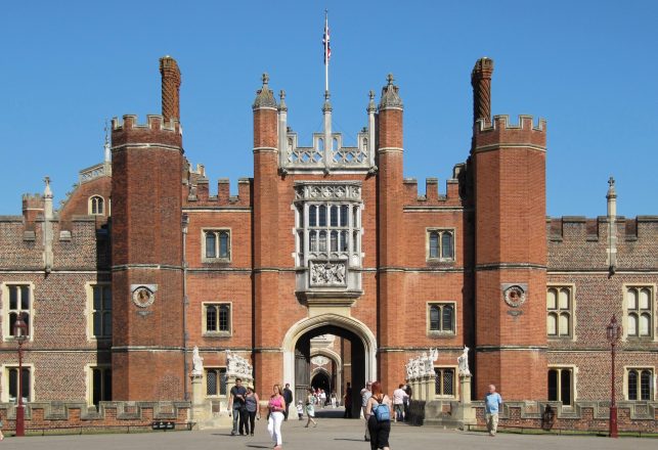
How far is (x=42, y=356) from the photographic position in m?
47.6

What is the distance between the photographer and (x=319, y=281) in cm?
4706

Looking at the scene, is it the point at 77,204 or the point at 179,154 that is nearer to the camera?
the point at 179,154

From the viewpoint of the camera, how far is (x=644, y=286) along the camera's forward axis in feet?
159

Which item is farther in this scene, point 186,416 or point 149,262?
point 149,262

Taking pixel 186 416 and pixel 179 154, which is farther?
pixel 179 154

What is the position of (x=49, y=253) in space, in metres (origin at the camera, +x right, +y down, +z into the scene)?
(-10.23, 1.03, 47.66)

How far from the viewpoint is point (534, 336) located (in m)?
45.8

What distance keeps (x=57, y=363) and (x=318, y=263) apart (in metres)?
10.2

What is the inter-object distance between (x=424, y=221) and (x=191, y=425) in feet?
43.2

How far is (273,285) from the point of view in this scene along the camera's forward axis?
47125 millimetres

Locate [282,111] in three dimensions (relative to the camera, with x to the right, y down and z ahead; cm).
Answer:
(-168, -413, 4756)

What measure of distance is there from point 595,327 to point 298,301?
11.0m

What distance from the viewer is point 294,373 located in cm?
4788

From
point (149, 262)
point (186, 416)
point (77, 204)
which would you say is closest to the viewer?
point (186, 416)

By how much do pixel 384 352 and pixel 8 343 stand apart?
45.2 ft

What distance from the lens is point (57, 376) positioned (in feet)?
156

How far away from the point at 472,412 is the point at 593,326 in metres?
11.0

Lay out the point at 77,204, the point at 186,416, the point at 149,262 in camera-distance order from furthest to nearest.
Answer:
the point at 77,204 > the point at 149,262 > the point at 186,416

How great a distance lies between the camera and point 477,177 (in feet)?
153

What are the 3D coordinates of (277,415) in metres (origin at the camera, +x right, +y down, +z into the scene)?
(-1.19, 4.45, 30.33)

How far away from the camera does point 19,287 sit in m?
47.8

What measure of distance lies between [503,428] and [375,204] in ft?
36.7
